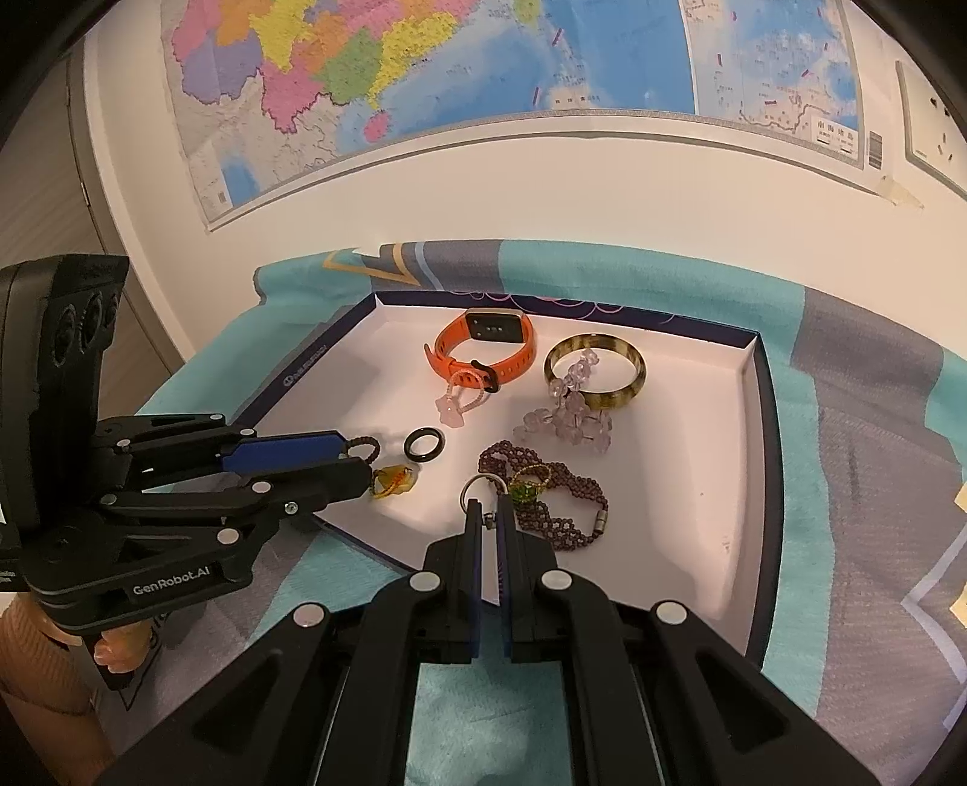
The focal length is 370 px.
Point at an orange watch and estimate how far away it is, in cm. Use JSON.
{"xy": [505, 326], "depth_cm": 24.5}
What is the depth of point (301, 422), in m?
0.235
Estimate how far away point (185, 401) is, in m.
0.309
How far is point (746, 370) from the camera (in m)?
0.188
